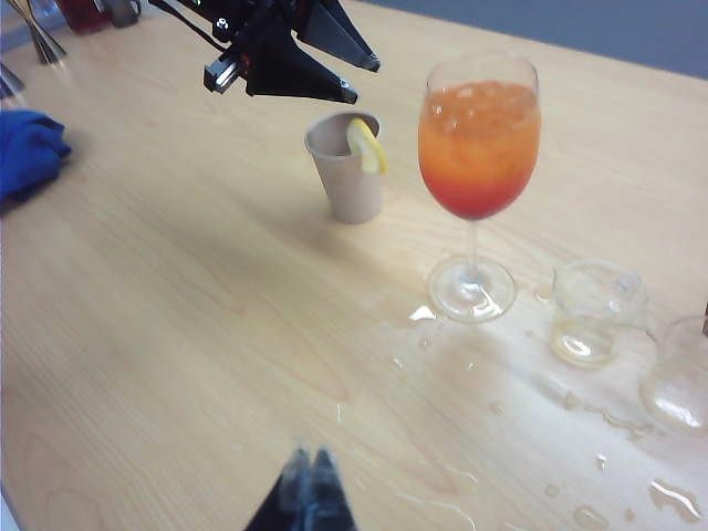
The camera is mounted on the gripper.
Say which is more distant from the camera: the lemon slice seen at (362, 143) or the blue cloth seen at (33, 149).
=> The blue cloth.
